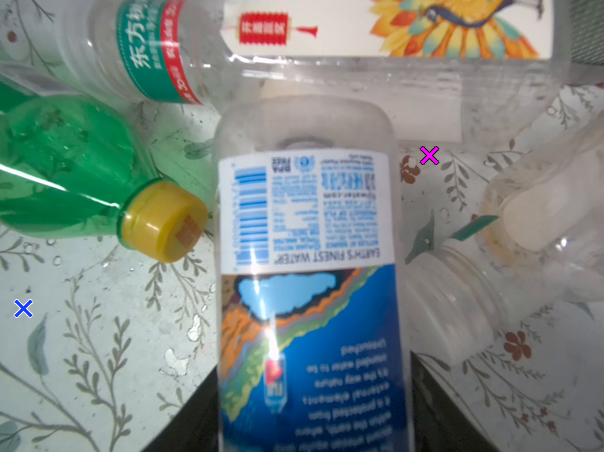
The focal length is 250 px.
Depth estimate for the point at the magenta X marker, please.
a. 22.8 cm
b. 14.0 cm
b
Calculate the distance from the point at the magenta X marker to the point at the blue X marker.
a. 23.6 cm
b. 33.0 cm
a
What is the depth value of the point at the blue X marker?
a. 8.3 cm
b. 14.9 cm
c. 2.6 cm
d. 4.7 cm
b
